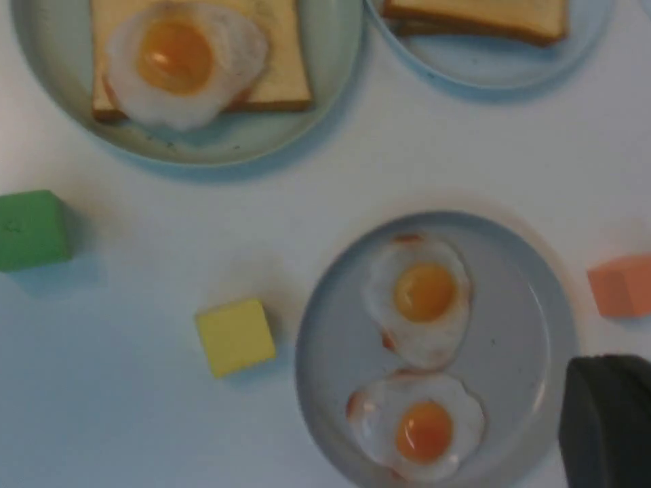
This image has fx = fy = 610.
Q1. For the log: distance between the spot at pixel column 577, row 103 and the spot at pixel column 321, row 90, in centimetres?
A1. 18.7 cm

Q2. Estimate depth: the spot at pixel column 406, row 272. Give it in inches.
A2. 14.7 in

